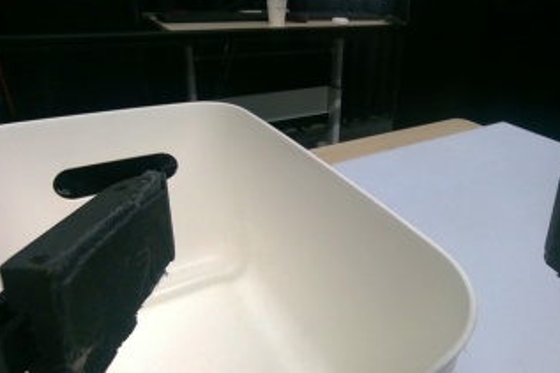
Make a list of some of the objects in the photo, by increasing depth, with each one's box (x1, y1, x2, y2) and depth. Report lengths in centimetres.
1. desk: [311, 118, 481, 164]; 62.3 cm
2. desk: [145, 14, 390, 143]; 204.6 cm

